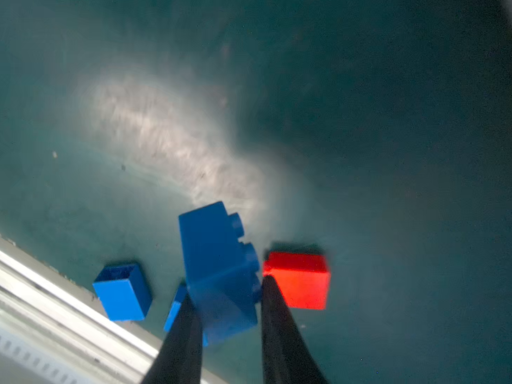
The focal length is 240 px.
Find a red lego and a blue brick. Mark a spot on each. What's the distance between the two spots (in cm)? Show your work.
Red lego: at (300, 273), depth: about 15.5 cm
Blue brick: at (122, 290), depth: about 17.3 cm
Gap across the image: about 12.6 cm
Depth gap = 17.3 - 15.5 = 1.8 cm
Distance = sqrt(gap across the image^2 + depth gap^2) = sqrt(12.6^2 + 1.8^2) = 12.7 cm
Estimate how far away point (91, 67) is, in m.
0.14
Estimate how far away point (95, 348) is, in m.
0.23
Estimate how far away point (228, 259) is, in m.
0.07
